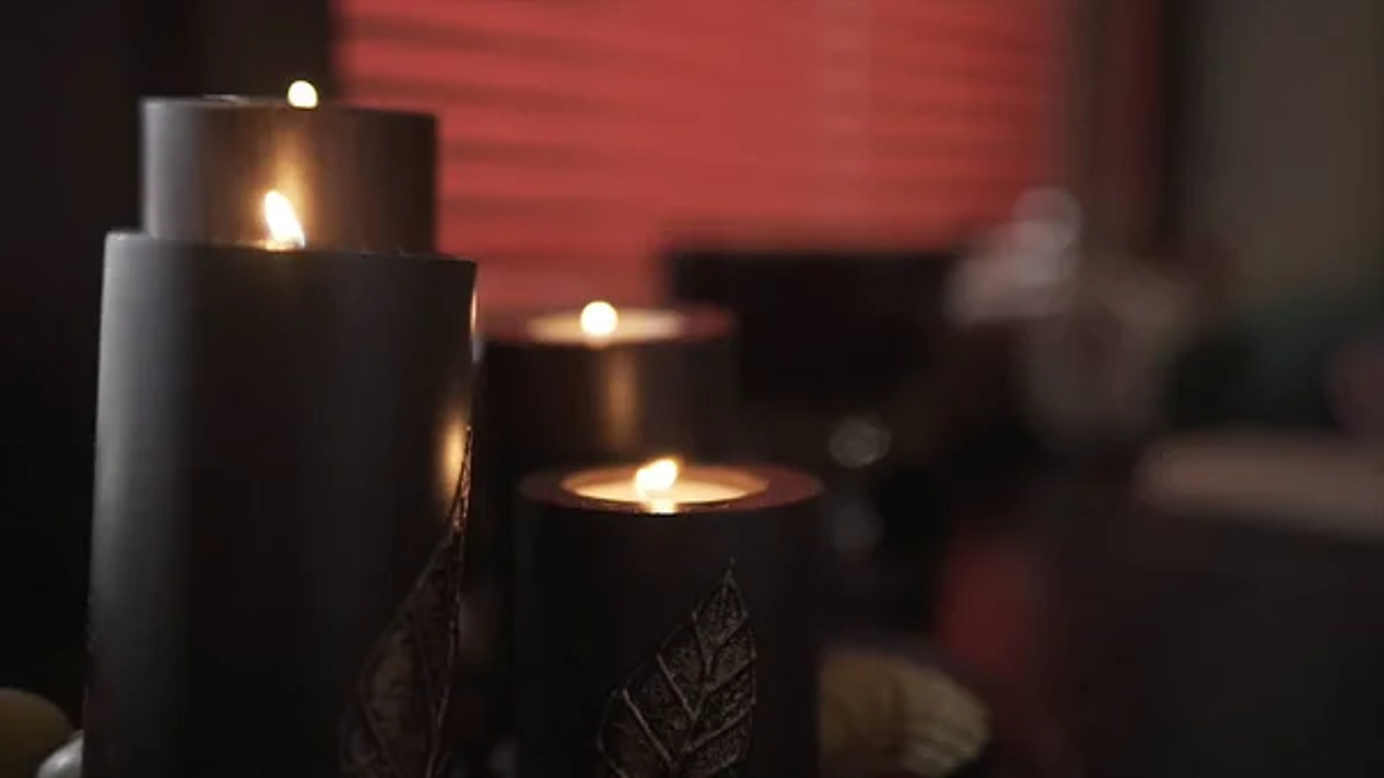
### Tell me the distance between the short candle at (665, 485) and the candle rim at (291, 250). Use a full sentence.
distance from the short candle at (665, 485) to the candle rim at (291, 250) is roughly 0.119 m

### So how far is the tall dark candle at (296, 162) from the surface at (204, 188)? Use a full sentence.
A string stretched from the tall dark candle at (296, 162) to the surface at (204, 188) would measure 0.022 m.

### Please report the distance between the lens and the tall dark candle at (296, 162). Use a full sentence.
Judging by eye, the tall dark candle at (296, 162) is 0.545 m from the camera.

### What's the camera depth reading for the dark brown candle holder at (582, 432)? Use a full sentence.
The camera depth at the dark brown candle holder at (582, 432) is 0.588 m.

### Is the candle rim at (291, 250) nearer the camera than the short candle at (665, 485), or is it the reverse? Use a full sentence.
Out of the candle rim at (291, 250) and the short candle at (665, 485), closest to the camera is the candle rim.

